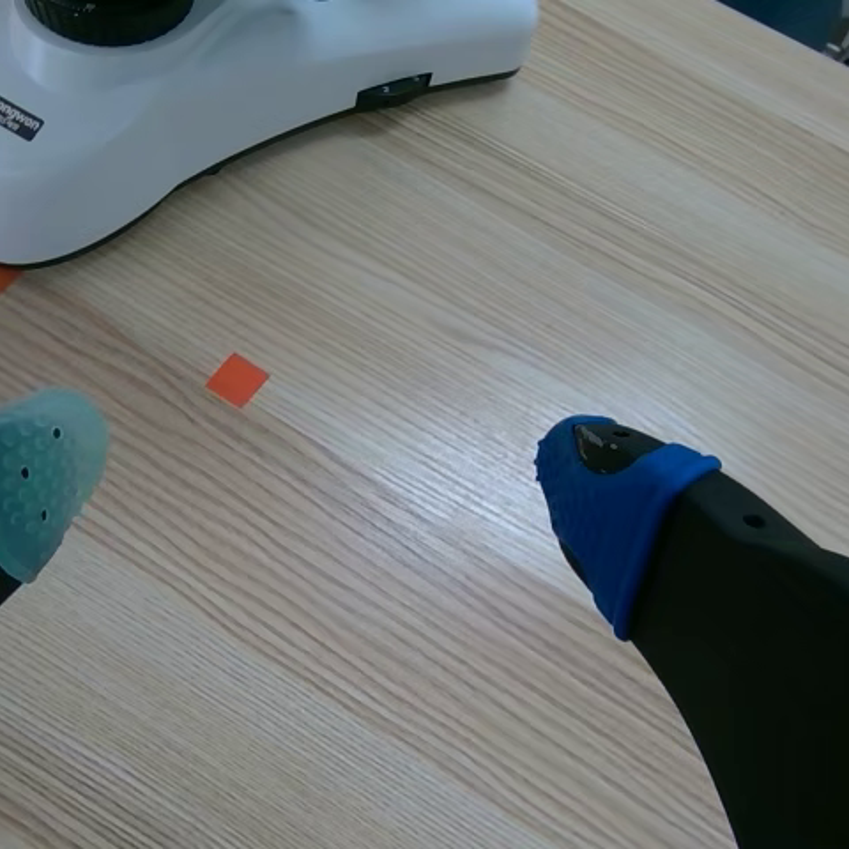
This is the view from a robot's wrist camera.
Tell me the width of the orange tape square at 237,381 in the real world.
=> 0.7 inches.
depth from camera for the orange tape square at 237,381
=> 11.5 inches.
